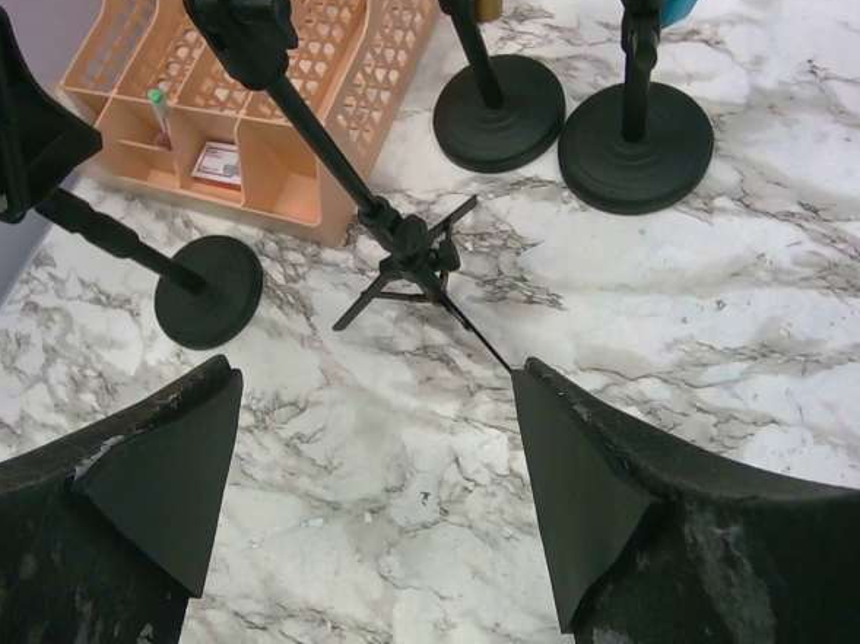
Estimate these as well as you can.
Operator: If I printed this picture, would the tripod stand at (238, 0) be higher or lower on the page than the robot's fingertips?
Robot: Higher.
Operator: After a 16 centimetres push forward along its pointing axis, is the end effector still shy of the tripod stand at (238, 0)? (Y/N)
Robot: N.
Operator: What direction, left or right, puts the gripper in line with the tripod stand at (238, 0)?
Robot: Left.
